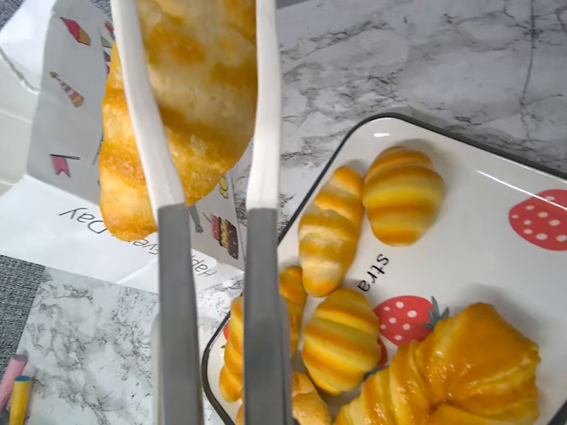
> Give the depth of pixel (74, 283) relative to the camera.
The camera is 58.2 cm from pixel (74, 283).
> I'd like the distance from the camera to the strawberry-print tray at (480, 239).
Depth: 33.8 cm.
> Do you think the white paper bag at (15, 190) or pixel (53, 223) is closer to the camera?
The white paper bag at (15, 190), I think.
